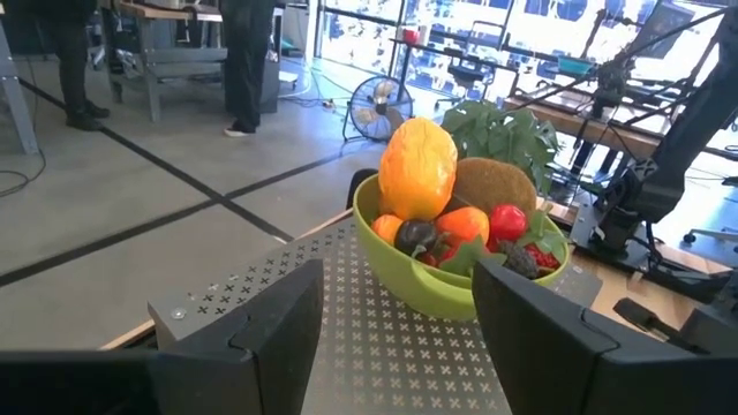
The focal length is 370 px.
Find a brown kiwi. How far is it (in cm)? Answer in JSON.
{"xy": [492, 183], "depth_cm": 26.1}
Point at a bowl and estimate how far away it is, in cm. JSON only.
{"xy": [434, 289], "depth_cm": 19.7}
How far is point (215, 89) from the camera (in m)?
4.036
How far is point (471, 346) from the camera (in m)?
0.260
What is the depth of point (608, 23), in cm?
287.9
